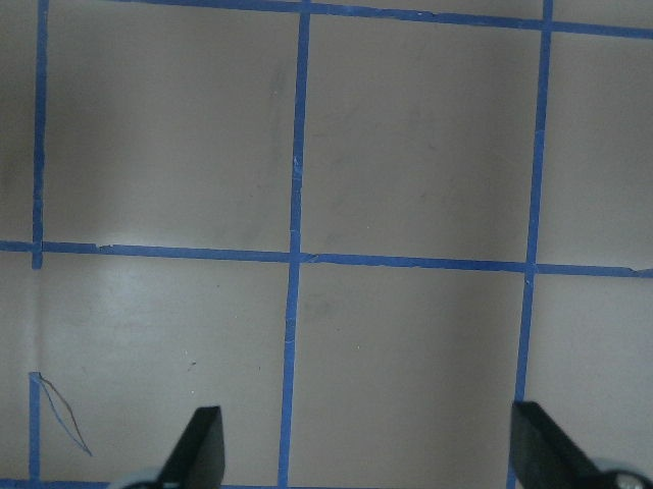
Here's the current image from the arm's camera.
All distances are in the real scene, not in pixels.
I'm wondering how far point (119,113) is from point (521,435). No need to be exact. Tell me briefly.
Approximately 44cm.

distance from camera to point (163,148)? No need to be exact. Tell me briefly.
Roughly 45cm.

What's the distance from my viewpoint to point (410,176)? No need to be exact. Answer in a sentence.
It's about 47cm away.

